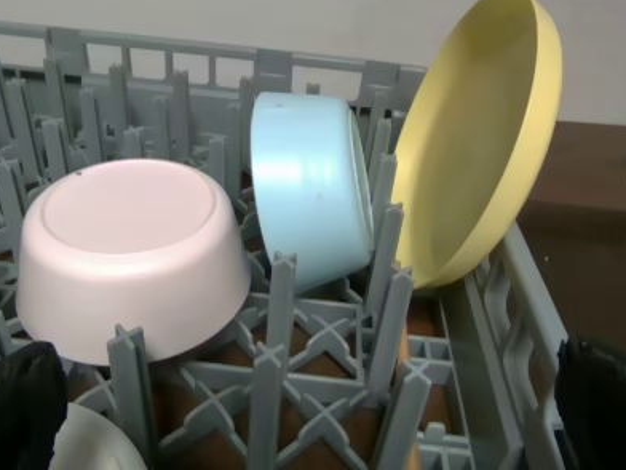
end effector lateral offset to the white bowl at <133, 262> (centimetres):
left 7.2
depth of the white bowl at <133, 262> (centimetres):
22.2
